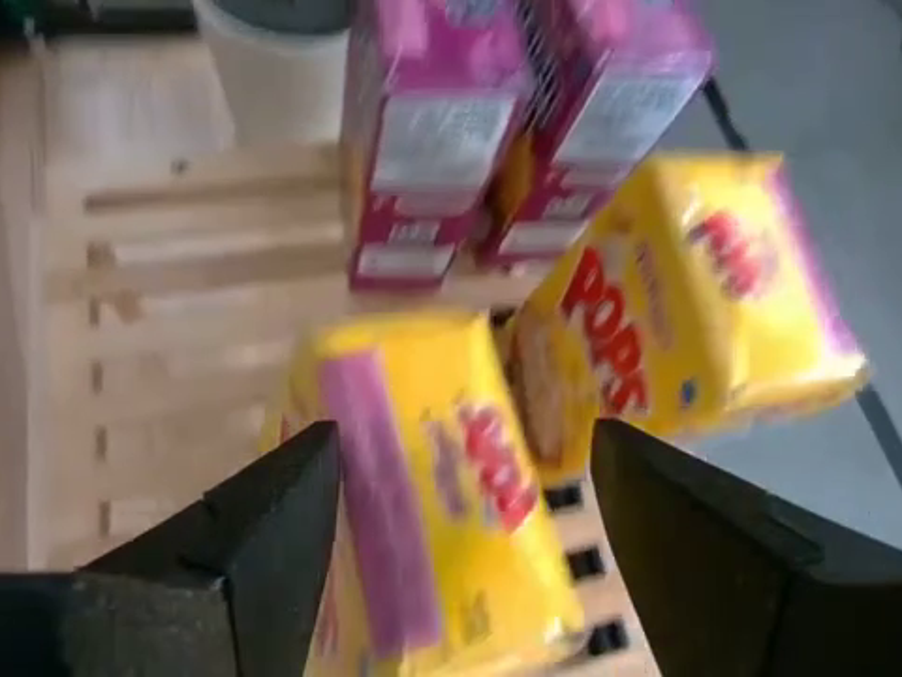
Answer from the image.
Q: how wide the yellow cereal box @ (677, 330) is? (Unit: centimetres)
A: About 7.2 centimetres across.
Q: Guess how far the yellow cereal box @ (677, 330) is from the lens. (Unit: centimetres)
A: It's roughly 15.8 centimetres from the lens.
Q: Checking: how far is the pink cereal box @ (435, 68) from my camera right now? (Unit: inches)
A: Depth: 6.3 inches.
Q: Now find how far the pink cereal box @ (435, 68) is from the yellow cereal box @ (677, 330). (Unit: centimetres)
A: Somewhere around 9.3 centimetres.
